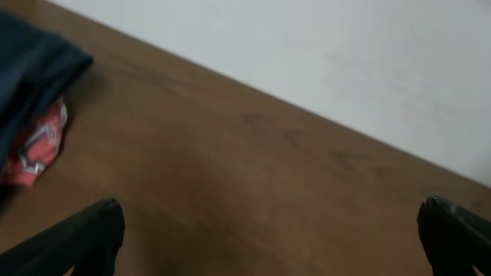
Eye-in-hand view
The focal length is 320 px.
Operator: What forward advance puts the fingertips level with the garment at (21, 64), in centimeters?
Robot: Around 25.9 cm.
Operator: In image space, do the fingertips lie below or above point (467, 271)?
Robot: Above.
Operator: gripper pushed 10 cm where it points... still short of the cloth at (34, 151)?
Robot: Yep.
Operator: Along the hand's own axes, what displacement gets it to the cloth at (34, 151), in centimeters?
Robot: Left by 30.4 cm, down by 15.9 cm, forward by 25.8 cm.
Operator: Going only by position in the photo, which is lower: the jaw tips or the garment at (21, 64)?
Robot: The jaw tips.
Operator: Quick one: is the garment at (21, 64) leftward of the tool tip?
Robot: Yep.
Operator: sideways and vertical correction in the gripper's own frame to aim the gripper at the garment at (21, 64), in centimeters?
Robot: Left by 28.0 cm, down by 4.3 cm.
